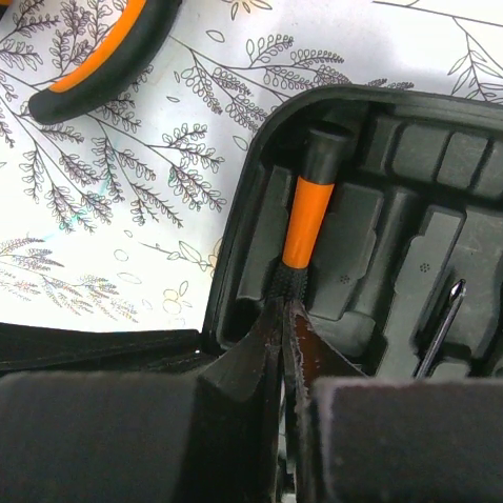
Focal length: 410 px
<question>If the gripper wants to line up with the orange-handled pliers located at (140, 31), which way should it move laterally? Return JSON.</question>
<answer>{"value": "left"}</answer>
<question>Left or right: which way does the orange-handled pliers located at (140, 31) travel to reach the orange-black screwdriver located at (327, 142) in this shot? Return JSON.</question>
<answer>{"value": "right"}</answer>
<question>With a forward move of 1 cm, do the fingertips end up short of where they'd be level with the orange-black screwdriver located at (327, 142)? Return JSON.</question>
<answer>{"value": true}</answer>
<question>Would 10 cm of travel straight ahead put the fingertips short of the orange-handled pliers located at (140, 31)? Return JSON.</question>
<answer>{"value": false}</answer>
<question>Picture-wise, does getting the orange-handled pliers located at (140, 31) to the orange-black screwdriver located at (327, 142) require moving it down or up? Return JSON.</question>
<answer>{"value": "down"}</answer>
